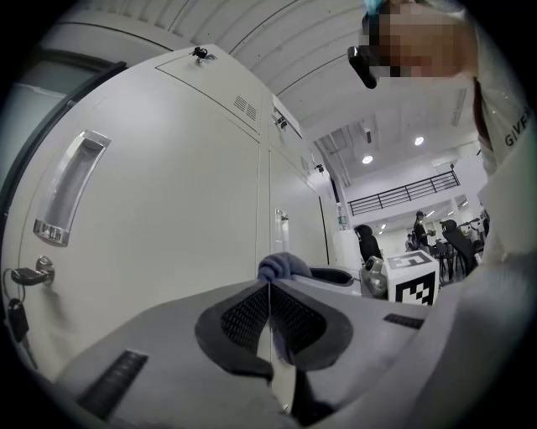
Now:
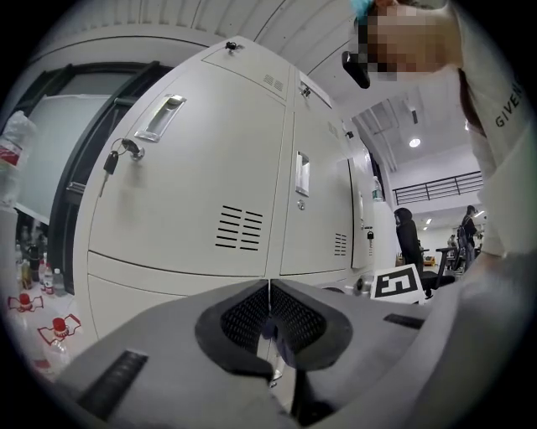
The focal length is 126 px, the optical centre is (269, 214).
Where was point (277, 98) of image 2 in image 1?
[250, 131]
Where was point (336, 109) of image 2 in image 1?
[305, 138]
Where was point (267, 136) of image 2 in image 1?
[238, 196]
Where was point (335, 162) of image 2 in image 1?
[309, 206]
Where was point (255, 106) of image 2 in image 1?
[221, 146]
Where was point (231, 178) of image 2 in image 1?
[192, 288]
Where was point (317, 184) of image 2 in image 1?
[296, 244]
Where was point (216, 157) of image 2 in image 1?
[162, 260]
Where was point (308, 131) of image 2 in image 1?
[284, 174]
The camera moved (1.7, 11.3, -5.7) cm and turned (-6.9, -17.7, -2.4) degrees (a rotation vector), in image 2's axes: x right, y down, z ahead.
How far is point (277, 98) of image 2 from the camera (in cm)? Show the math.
Same point in image 1: (250, 131)
Lens distortion: too large to triangulate
Estimated depth ≈ 27.8 cm
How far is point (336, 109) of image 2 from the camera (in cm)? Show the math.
Same point in image 1: (305, 138)
Lens distortion: too large to triangulate
Estimated depth ≈ 53.6 cm
